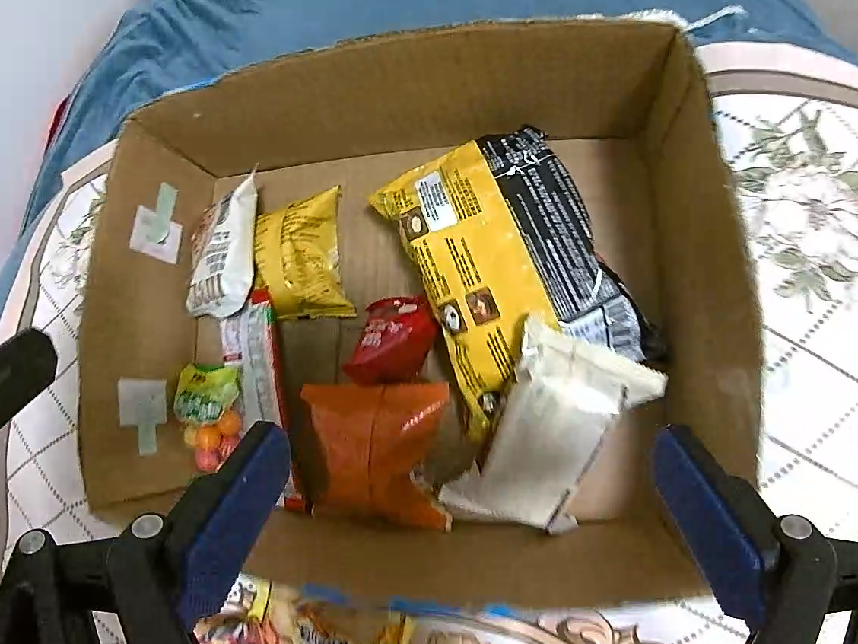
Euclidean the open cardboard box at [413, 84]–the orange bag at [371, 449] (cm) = 18.3
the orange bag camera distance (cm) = 21.5
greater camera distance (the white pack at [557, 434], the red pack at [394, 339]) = red pack
